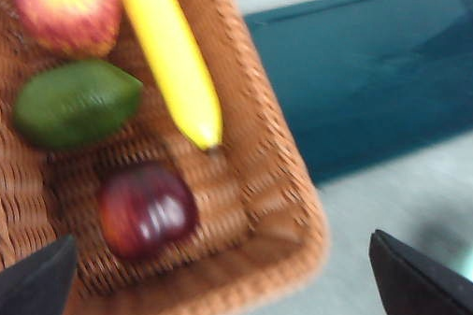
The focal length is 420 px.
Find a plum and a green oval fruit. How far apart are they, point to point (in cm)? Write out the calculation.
Plum: pixel (145, 208), depth: about 25.5 cm
Green oval fruit: pixel (76, 103), depth: about 27.4 cm
Difference across the image: about 8.1 cm
Depth difference = 27.4 - 25.5 = 1.9 cm
Straight-line distance = sqrt(difference across the image^2 + depth difference^2) = sqrt(8.1^2 + 1.9^2) = 8.3 cm
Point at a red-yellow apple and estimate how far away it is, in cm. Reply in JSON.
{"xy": [66, 1], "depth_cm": 27.8}
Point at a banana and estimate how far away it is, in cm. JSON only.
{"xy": [159, 21], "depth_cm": 31.1}
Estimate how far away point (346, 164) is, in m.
0.356
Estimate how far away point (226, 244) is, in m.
0.313
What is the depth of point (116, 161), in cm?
31.7
